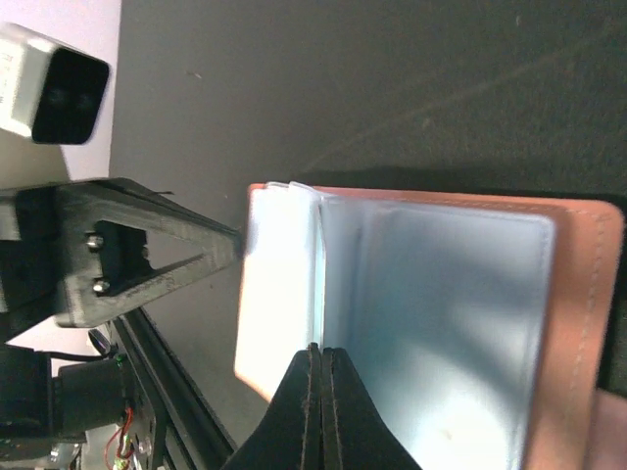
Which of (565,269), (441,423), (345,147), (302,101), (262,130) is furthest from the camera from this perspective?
(262,130)

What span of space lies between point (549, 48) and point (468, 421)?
3.84 inches

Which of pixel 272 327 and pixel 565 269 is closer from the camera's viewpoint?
pixel 565 269

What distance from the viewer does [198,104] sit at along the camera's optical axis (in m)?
0.28

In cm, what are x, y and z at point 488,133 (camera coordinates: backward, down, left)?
(-10.5, -2.8, -4.9)

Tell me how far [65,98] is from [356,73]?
0.423 ft

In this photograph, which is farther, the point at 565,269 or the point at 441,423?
the point at 441,423

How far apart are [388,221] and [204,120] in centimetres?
19.2

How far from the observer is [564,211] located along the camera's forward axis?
86 mm

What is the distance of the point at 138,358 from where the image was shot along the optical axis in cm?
36.9

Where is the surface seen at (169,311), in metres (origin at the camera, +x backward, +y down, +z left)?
(-0.322, 0.064, 0.118)

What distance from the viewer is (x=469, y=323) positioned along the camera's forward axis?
0.10m

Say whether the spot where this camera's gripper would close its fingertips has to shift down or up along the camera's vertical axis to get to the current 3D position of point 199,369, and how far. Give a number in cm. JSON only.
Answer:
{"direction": "down", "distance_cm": 6.0}

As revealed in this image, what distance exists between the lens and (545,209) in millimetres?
90

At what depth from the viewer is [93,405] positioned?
347mm

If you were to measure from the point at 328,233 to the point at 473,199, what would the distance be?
0.176 feet

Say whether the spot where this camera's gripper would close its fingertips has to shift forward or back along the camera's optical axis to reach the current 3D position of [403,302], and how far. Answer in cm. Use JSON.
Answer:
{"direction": "forward", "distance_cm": 2.5}

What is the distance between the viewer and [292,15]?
0.605 feet

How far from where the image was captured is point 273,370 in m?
0.17

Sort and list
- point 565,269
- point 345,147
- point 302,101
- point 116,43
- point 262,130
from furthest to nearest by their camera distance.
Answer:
point 116,43 → point 262,130 → point 302,101 → point 345,147 → point 565,269

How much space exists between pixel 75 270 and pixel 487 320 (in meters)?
0.17

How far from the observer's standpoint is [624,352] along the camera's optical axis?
3.14 inches

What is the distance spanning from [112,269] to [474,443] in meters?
0.17

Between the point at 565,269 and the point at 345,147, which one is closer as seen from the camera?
the point at 565,269

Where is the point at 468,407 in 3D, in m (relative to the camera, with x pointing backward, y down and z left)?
(-0.102, 0.046, -0.043)

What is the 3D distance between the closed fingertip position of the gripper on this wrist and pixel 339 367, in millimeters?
17

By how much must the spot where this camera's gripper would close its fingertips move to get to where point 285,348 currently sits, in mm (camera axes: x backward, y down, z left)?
(-63, 13, 13)
